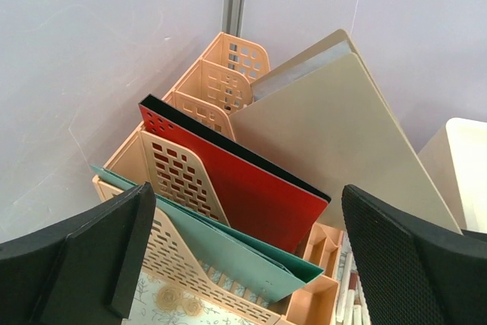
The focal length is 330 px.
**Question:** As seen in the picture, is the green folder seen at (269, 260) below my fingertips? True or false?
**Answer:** True

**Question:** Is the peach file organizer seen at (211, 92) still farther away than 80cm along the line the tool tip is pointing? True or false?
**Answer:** False

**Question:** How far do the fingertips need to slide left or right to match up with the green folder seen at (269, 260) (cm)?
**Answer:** Right: 2.1cm

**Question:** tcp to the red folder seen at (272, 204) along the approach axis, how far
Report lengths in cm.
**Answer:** 12.3cm

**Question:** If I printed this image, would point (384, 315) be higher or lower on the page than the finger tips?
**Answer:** Lower

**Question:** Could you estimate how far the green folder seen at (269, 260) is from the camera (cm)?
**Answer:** 33.9cm

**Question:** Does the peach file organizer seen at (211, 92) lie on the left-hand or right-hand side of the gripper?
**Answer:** Left

